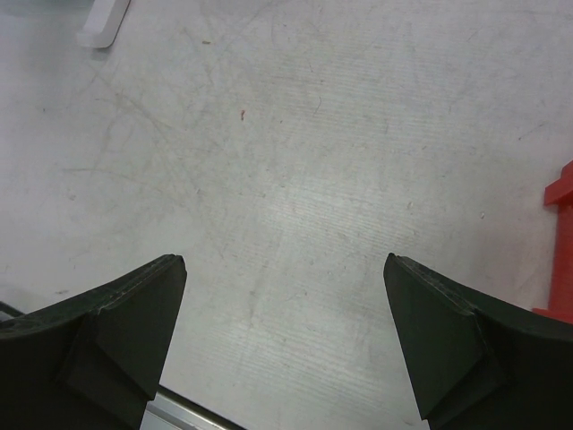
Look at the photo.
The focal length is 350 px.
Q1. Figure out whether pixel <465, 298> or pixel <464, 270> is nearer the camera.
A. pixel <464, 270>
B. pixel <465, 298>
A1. B.

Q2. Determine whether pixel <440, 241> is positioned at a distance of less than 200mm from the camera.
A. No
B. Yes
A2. A.

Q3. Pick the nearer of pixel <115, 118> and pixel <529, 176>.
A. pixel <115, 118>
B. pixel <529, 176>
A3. B.

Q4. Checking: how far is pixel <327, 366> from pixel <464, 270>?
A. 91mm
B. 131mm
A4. B.

